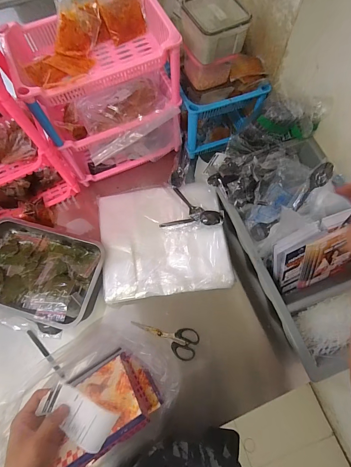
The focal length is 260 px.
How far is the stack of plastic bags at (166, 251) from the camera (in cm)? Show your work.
Edge pixels: (103, 270), (229, 252)
True size ≈ 31.9 cm
Size in the image = √((229 − 103)² + (270 − 252)²) = 127 px
Depth = focal length × true size / size in the image = 260 × 31.9 / 127 = 65.3 cm
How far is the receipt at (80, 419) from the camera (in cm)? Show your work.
Edge pixels: (42, 398), (106, 439)
True size ≈ 11.8 cm
Size in the image = √((106 − 42)² + (439 − 398)²) = 76 px
Depth = focal length × true size / size in the image = 260 × 11.8 / 76 = 40.4 cm
